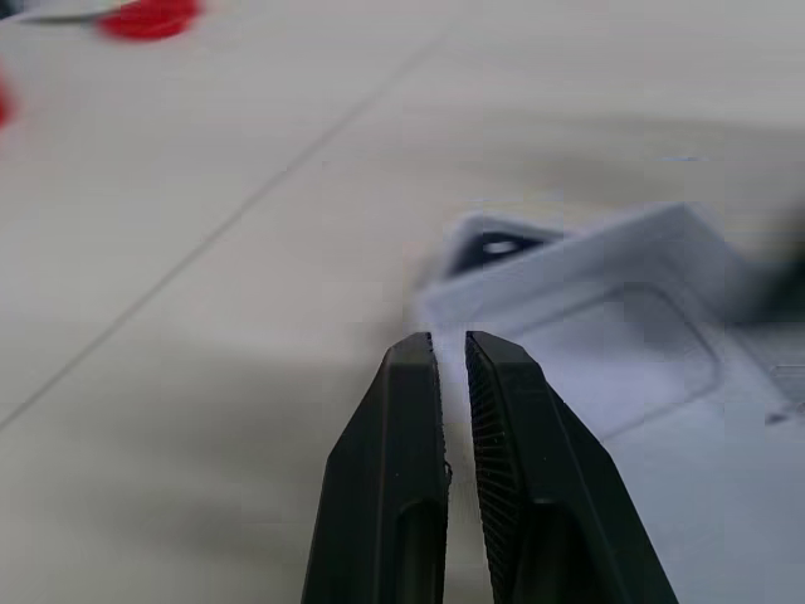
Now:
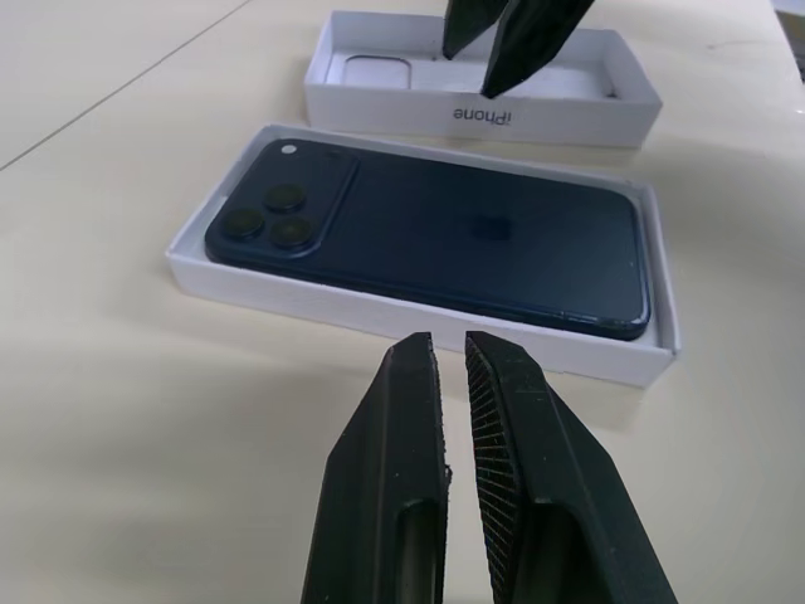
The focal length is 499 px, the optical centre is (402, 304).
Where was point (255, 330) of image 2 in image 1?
hidden
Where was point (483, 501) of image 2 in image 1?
on the gripper
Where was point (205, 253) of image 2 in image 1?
moved
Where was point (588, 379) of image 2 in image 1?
[737, 462]
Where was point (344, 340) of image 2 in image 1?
hidden
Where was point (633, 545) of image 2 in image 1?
on the gripper
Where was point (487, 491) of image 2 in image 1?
on the gripper
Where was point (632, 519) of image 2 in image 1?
on the gripper
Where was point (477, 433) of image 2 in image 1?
on the gripper
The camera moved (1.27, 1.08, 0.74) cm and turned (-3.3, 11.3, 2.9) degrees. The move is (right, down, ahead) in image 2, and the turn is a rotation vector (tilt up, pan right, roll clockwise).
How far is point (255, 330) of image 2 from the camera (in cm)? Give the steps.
Match in image 1: hidden, so can't triangulate
Depth by eye ≈ 17.8 cm
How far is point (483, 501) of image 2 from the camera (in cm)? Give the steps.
Match in image 1: it moves with the camera, so can't triangulate
Depth by eye ≈ 7.8 cm
